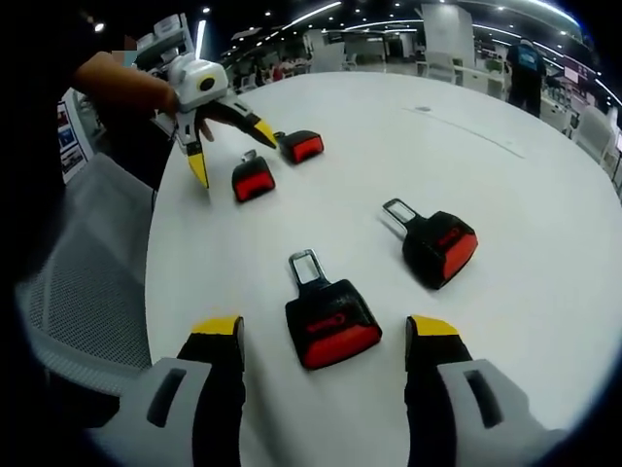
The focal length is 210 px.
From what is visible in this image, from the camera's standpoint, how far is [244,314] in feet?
0.49

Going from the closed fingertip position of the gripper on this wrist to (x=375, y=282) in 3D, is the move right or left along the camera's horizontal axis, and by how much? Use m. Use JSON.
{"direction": "right", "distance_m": 0.042}

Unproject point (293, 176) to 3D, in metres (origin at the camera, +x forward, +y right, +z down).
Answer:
(0.278, -0.033, -0.074)

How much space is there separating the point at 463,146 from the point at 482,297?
11.39 inches

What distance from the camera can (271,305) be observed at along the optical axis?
15.4 cm

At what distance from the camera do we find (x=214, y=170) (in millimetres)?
361

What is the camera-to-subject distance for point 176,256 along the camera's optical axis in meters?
0.21

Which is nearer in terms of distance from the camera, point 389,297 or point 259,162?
point 389,297

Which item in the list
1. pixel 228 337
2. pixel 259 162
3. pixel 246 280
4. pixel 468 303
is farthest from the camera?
pixel 259 162

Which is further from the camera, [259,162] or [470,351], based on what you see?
[259,162]

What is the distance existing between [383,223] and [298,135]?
0.637 feet

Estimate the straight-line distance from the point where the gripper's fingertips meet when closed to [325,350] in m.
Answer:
0.02

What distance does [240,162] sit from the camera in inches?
13.88

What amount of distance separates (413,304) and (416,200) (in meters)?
0.12

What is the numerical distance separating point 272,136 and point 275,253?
0.18 metres

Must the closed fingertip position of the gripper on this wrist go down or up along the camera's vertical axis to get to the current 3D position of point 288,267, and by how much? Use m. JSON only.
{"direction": "up", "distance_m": 0.029}

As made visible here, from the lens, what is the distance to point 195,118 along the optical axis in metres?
0.23

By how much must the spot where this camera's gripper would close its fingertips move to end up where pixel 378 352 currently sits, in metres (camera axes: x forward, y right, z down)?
(-0.010, 0.038, 0.021)

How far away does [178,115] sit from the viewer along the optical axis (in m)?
0.21

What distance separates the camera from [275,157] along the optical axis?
336mm

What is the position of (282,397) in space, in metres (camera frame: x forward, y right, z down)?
(0.102, -0.023, 0.112)

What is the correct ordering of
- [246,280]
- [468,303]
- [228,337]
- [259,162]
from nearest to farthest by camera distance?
1. [228,337]
2. [468,303]
3. [246,280]
4. [259,162]

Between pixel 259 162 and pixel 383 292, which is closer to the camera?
pixel 383 292

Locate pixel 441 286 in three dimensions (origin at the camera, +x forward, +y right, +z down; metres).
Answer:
(0.132, 0.096, 0.043)

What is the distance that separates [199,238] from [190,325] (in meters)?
0.11

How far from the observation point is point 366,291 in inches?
5.86

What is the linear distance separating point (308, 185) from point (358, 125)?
21.4 centimetres
